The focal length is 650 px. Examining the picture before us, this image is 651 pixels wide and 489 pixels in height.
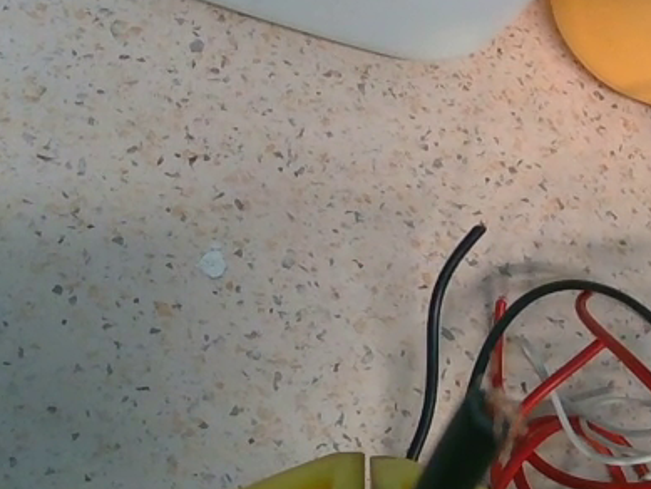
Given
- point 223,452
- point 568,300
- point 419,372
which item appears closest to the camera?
point 223,452

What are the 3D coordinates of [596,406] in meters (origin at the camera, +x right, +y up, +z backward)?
(0.086, -0.051, -0.201)

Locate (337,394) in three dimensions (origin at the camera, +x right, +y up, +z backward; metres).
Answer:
(0.003, -0.041, -0.180)

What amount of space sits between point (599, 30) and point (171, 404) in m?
0.191

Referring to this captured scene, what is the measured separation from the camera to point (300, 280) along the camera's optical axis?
0.188 m

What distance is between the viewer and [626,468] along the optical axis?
187 mm

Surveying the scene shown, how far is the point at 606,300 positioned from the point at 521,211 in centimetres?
4.2

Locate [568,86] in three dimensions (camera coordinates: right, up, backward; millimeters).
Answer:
(94, 61, -247)

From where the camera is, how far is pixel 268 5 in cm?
20.1

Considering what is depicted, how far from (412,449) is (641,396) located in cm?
8.6

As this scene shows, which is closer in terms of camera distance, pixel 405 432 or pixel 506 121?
pixel 405 432

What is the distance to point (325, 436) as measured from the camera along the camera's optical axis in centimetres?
17.5

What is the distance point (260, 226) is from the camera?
0.191 metres

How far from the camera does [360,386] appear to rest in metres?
0.182

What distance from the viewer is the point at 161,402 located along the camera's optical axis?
166 mm

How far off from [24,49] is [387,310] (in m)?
0.128

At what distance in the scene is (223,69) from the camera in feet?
0.674

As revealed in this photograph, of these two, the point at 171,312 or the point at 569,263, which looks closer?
the point at 171,312

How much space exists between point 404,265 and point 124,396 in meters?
0.088

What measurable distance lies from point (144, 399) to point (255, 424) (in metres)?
0.029

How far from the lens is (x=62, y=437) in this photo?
0.517 ft

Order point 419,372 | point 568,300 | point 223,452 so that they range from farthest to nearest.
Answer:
point 568,300
point 419,372
point 223,452

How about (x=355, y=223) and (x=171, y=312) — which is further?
(x=355, y=223)
